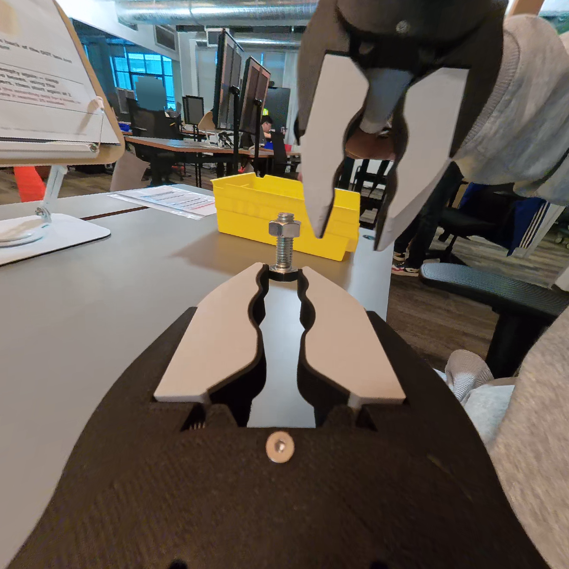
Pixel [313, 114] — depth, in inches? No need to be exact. 5
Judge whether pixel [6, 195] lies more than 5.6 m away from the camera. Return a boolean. false
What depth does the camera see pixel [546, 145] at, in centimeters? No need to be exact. 23
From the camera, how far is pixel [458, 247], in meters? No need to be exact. 3.07
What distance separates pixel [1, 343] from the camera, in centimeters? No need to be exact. 21
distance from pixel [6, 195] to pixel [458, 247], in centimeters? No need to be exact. 522
